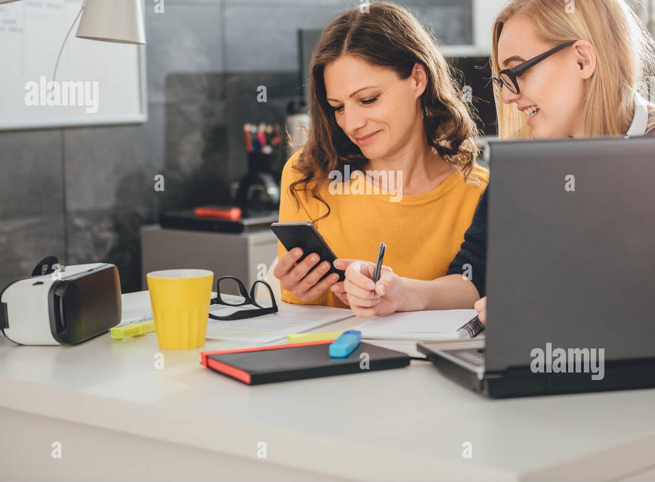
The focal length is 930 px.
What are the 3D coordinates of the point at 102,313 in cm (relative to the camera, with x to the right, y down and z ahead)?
(-35, 11, 147)

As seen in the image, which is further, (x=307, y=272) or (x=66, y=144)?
(x=66, y=144)

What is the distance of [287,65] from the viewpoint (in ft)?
12.0

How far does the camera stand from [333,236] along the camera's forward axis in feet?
6.85

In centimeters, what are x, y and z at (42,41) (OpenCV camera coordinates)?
(-91, -64, 298)

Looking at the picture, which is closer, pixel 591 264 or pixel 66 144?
pixel 591 264

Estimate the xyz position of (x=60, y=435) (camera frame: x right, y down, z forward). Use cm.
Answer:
(-35, 26, 124)

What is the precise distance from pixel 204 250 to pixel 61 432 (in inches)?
78.1

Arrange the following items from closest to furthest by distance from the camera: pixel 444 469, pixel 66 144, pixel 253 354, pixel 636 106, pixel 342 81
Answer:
pixel 444 469 → pixel 253 354 → pixel 636 106 → pixel 342 81 → pixel 66 144

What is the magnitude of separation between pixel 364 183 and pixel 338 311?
1.71ft

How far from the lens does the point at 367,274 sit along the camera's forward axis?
1612 millimetres

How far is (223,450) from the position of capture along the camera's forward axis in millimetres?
1048

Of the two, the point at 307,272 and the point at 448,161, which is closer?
the point at 307,272

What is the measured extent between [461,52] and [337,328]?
223 cm

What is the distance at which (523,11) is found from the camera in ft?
5.66

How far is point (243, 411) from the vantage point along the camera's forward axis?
3.52 feet

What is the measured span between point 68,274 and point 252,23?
7.53 feet

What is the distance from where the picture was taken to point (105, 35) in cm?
158

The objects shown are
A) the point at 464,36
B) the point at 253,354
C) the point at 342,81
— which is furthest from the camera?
the point at 464,36

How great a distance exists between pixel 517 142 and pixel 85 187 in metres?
2.40

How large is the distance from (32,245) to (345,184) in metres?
1.37

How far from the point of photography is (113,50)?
318cm

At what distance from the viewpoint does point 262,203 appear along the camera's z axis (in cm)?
333
